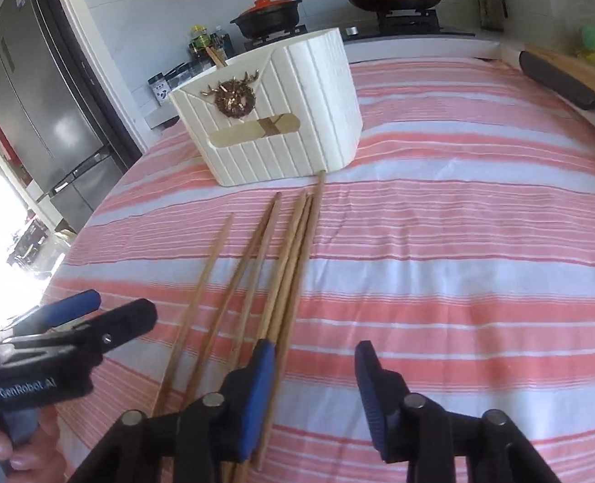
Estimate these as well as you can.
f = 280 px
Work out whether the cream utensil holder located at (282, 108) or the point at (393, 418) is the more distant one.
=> cream utensil holder located at (282, 108)
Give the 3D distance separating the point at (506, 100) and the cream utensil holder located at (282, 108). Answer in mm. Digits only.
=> 320
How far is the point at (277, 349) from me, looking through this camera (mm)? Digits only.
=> 149
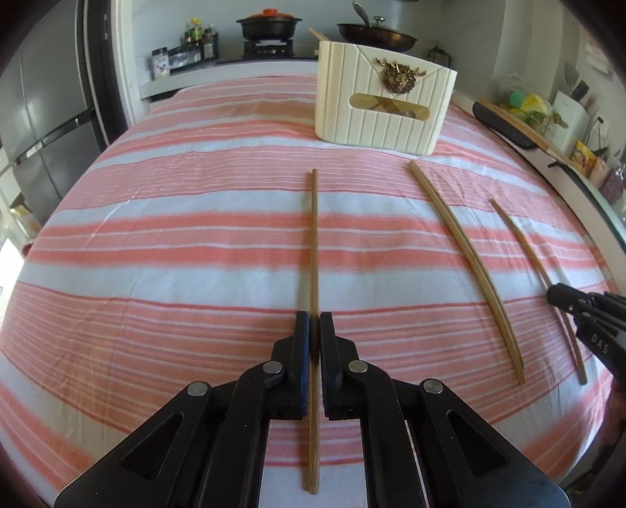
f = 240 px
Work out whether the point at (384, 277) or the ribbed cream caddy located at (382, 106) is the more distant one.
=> ribbed cream caddy located at (382, 106)
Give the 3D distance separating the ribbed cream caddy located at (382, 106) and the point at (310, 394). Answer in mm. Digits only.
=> 275
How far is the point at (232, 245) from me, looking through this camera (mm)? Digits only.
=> 156
